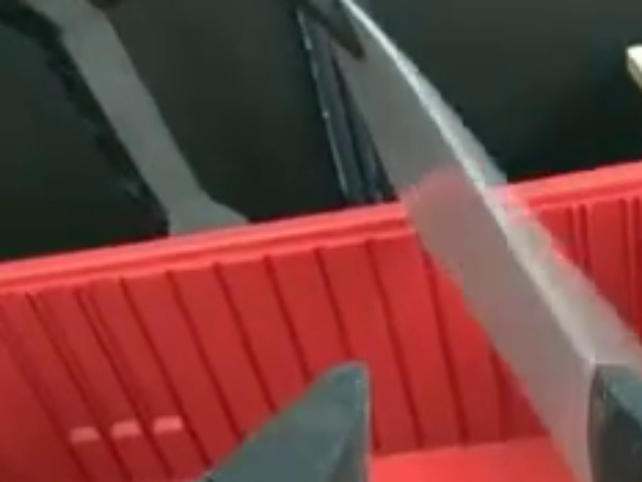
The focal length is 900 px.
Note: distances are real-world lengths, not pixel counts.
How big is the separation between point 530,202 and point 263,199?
0.585m

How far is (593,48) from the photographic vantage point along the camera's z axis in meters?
1.045

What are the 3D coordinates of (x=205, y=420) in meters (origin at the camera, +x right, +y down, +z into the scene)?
(-0.079, 0.126, 0.639)

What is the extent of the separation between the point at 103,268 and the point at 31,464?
0.176 meters

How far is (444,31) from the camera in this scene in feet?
3.314

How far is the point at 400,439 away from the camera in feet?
2.093

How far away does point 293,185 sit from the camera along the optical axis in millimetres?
1076

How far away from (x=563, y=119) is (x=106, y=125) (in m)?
0.648

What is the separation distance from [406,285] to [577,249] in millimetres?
108

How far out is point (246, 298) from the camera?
57.7cm

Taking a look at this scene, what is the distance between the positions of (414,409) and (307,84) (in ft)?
1.606

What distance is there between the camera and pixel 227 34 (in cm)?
96.5

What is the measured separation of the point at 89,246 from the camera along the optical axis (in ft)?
3.444

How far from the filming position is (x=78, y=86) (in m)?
0.614

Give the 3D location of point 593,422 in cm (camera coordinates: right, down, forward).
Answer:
(3.0, 2.0, 9.6)

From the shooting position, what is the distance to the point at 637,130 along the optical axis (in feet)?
3.634

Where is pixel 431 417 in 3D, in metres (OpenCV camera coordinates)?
(0.079, 0.124, 0.625)

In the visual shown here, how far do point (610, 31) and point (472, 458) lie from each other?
2.036 feet
